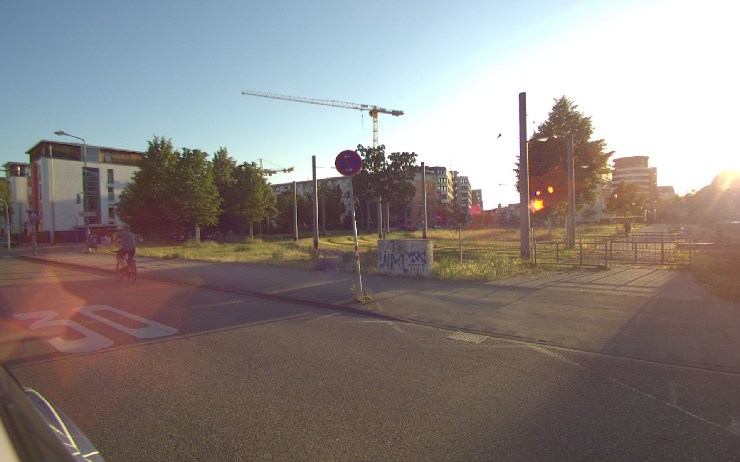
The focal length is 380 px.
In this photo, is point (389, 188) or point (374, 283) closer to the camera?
point (374, 283)

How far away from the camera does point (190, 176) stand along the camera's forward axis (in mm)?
31215

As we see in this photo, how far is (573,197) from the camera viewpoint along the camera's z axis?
26459 millimetres

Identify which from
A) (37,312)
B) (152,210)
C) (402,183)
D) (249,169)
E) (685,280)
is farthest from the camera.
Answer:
(249,169)

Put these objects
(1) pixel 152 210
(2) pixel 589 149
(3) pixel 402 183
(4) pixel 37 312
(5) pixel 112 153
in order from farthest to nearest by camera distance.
(5) pixel 112 153
(1) pixel 152 210
(2) pixel 589 149
(3) pixel 402 183
(4) pixel 37 312

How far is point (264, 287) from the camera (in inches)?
386

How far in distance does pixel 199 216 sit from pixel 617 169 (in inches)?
1301

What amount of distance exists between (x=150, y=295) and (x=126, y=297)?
50cm

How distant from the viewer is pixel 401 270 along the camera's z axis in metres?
11.1

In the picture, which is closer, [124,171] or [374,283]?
[374,283]

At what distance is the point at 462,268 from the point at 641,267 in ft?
17.8

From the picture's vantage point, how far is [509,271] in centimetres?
1102

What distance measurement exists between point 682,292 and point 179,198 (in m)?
33.6

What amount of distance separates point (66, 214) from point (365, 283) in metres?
66.1

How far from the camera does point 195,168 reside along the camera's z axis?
32.0m

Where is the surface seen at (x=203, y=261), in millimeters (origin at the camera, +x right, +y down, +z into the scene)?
(-7552, 1451, 18049)

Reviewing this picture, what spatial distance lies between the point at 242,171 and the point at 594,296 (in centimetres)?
3872

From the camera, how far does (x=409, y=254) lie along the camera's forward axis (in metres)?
10.8

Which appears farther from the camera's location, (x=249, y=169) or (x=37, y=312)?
(x=249, y=169)

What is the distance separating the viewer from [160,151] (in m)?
39.3

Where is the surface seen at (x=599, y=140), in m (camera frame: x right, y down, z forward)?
(16.91, -6.23, 27.59)

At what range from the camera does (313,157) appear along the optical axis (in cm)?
2665

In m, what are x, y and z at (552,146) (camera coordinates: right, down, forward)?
(13.37, -5.77, 27.39)
